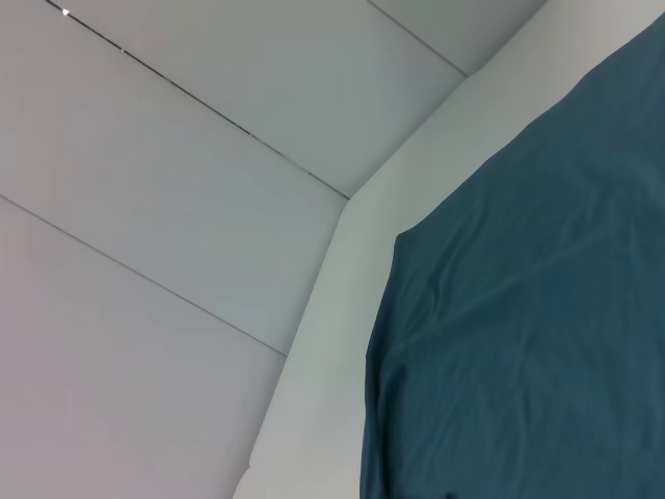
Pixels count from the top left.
What is the Euclidean distance between the surface at (524, 295) and the surface at (398, 27)?
A. 13.7 cm
B. 58.3 cm
C. 28.2 cm
B
Compare the depth of the surface at (424, 142) and the surface at (504, 133); which is closer to the camera?
A. the surface at (424, 142)
B. the surface at (504, 133)
B
How far does the camera sit from the surface at (120, 225)?
A. 103.3 cm
B. 50.9 cm
C. 425.5 cm
D. 209.7 cm
A
I'm wondering how far the surface at (504, 133) is from the surface at (424, 142).
A. 16.2 cm
B. 51.3 cm
C. 28.8 cm
D. 9.1 cm
C
Report the depth value at the surface at (524, 295).
A. 51.5 cm
B. 95.9 cm
A
Given 200 cm, is the surface at (398, 27) nearer the camera than that?
A. Yes
B. No
A
Work out how far the surface at (111, 125) is from the camera's viewpoint.
A. 56.0 cm
B. 108.8 cm
C. 409.7 cm
D. 211.1 cm
B
